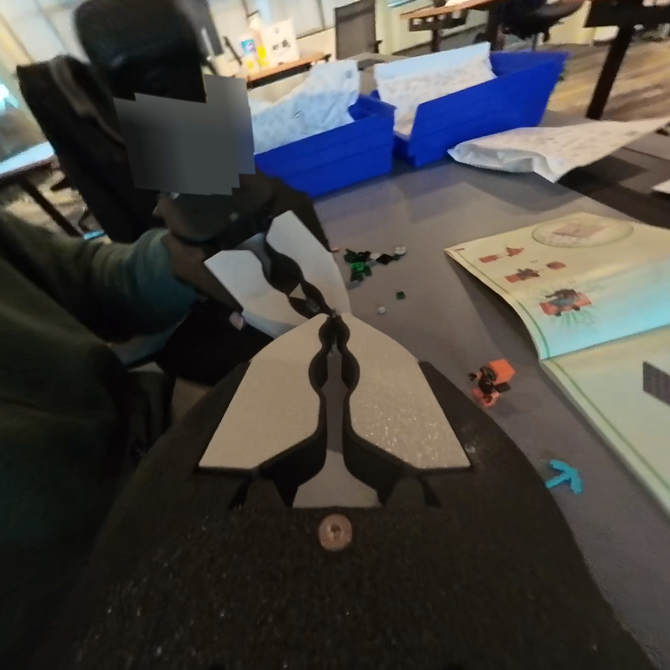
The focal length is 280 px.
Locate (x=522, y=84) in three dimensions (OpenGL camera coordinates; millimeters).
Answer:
(324, 432, -485)

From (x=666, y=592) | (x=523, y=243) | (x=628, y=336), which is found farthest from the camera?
(x=523, y=243)

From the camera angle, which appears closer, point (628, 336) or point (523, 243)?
point (628, 336)

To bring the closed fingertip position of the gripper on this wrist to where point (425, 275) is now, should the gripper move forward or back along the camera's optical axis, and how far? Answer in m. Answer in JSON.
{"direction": "forward", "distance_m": 0.197}

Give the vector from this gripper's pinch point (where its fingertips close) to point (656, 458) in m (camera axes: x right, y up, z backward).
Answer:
(0.202, -0.086, -0.032)

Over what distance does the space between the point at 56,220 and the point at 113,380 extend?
344.0 centimetres

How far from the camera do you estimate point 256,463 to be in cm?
6.4

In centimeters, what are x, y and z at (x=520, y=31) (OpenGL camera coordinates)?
(179.2, 293.3, -272.1)

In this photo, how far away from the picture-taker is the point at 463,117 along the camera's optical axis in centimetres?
49.6

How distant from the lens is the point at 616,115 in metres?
2.110

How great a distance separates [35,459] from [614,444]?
0.375 metres

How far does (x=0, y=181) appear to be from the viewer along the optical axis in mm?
2345

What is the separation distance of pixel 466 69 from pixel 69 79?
3.854ft

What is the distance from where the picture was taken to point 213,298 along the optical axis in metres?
0.165

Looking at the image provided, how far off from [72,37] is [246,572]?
7184 millimetres

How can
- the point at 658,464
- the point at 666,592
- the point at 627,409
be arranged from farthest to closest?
the point at 627,409 > the point at 658,464 > the point at 666,592

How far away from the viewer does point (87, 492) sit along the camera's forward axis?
195 mm

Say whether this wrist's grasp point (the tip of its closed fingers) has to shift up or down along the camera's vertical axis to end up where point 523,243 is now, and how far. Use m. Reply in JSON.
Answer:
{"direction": "up", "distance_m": 0.097}

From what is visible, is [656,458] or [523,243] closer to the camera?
[656,458]

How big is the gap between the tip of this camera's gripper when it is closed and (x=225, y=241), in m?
0.094

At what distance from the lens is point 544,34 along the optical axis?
283.1 cm

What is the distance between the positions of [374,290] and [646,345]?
0.240 m

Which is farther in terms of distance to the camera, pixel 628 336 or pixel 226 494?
pixel 628 336

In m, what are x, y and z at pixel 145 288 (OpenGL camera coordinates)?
(-0.214, 0.053, -0.317)

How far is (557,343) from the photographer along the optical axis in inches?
9.11

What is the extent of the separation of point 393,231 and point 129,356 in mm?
431

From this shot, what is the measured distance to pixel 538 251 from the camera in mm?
304
